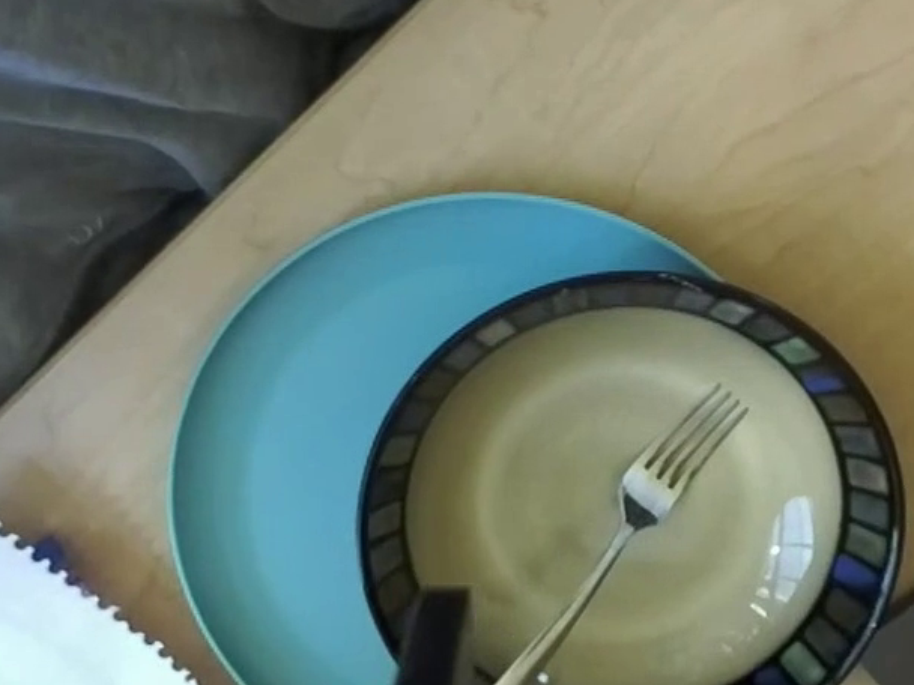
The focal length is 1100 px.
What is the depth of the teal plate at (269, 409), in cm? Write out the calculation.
Actual size: about 22.2 cm
Edge pixels: (205, 631), (546, 197)
Size in pixels = sqrt((546 - 205)^2 + (631 - 197)^2) = 552 px
Depth = focal length * actual size / size in pixels = 1100 * 22.2 / 552 = 44.2 cm
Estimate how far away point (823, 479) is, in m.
0.423
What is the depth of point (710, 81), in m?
0.404
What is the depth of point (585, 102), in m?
0.406
